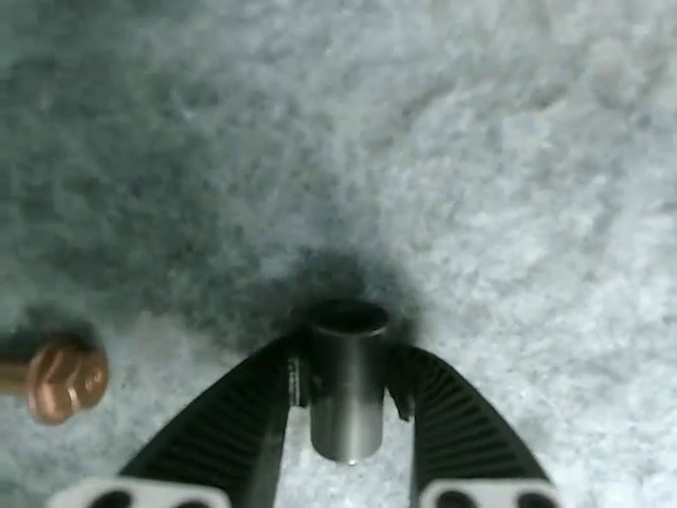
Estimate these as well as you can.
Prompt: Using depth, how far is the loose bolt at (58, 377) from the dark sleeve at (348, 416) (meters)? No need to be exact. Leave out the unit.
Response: 0.07

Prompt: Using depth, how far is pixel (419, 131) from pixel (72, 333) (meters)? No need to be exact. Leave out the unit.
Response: 0.09

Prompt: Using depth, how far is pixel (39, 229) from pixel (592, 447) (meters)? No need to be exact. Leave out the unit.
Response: 0.14

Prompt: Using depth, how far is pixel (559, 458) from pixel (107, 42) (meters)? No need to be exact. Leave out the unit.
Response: 0.14

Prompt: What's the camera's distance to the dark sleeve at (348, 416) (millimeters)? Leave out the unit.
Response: 108

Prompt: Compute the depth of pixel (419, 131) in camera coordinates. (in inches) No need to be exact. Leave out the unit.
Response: 4

